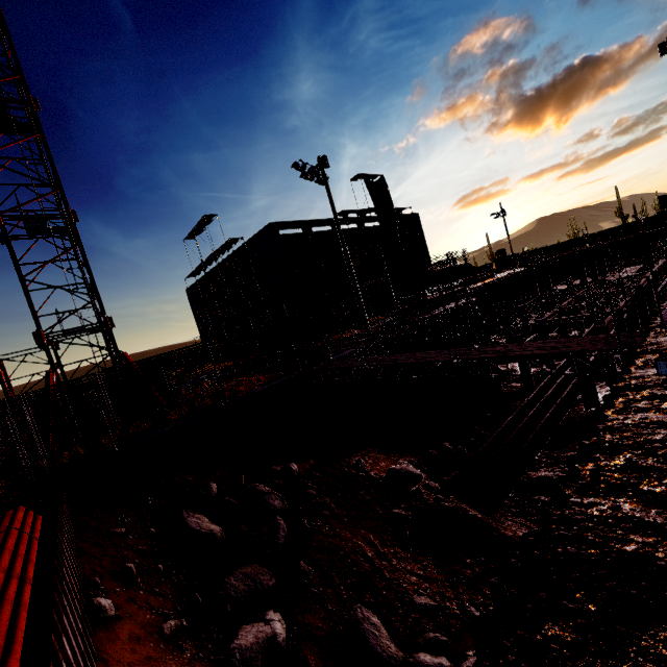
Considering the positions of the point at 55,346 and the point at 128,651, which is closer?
the point at 128,651

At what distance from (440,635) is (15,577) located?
8.18 metres

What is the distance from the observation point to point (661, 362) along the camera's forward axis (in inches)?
99.2

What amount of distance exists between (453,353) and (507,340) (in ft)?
92.2

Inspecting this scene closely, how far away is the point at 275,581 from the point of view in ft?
28.4

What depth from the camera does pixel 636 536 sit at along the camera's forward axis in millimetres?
2875

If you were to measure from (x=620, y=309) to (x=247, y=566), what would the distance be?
2824 cm

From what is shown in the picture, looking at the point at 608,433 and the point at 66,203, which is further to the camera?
the point at 66,203

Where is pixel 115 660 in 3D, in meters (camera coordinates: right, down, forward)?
(-3.85, 5.76, 5.88)

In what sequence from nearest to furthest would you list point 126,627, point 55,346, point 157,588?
1. point 126,627
2. point 157,588
3. point 55,346

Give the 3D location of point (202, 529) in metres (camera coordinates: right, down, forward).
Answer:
(-3.55, 5.33, 9.05)

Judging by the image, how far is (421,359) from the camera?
11.5 m

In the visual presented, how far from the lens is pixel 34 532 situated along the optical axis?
18.0 feet

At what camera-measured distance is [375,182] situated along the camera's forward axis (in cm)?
3841

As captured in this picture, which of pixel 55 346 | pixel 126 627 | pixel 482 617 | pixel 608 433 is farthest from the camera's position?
pixel 55 346

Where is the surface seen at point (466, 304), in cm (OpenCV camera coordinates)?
(1038, -224, 2606)

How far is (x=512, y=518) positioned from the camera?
12578 mm

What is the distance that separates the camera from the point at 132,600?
7.29m

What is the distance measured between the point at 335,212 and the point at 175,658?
1955cm

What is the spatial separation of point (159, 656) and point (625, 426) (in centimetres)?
897

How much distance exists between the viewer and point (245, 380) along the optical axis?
1692cm

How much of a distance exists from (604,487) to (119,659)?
8245mm

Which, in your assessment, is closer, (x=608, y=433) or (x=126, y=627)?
(x=608, y=433)
